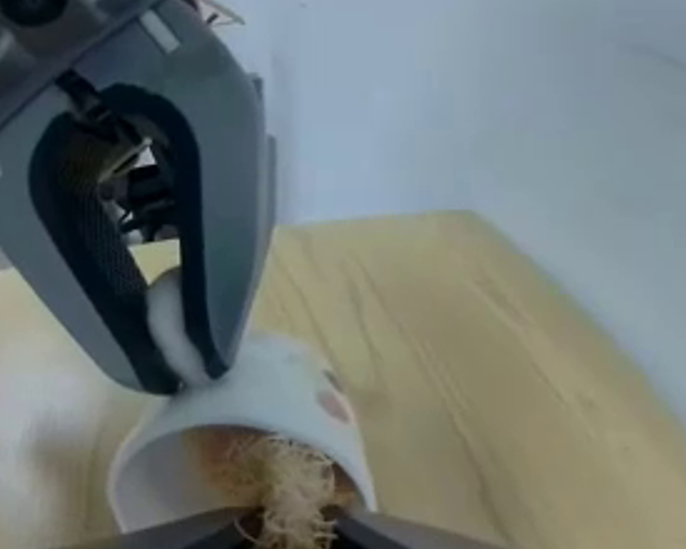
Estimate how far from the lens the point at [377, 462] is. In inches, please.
I'd estimate 8.3 in.

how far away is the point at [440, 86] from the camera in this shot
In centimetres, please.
Maybe 50.8 cm.

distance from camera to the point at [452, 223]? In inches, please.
I'd say 18.4 in.

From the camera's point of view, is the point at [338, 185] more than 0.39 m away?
Yes.

